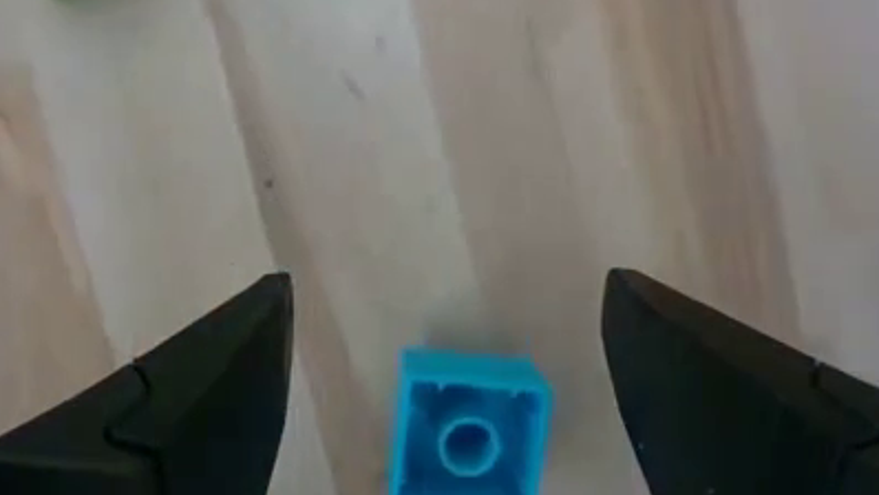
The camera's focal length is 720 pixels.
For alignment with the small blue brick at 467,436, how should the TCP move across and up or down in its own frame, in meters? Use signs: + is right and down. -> (0.01, 0.05)
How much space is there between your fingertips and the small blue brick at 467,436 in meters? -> 0.06
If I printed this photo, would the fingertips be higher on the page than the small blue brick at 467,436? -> yes
